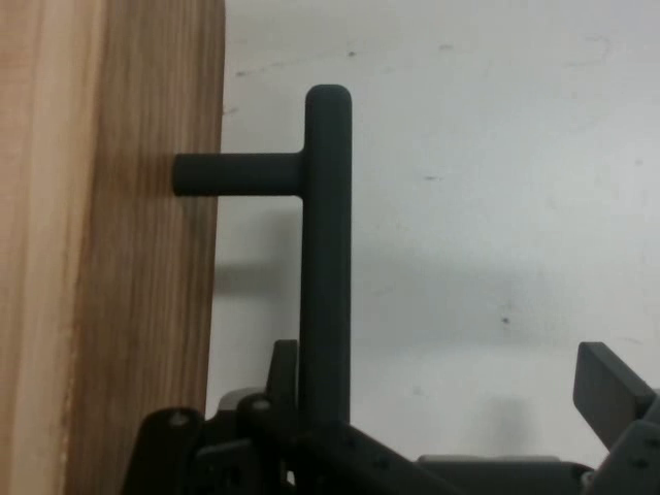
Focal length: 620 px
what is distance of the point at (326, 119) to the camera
~171 mm

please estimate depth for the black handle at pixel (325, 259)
~160 mm

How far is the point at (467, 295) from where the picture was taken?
~246 mm

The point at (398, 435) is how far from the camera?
~237 mm

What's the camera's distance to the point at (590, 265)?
~243 mm

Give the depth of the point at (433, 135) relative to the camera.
~262 mm

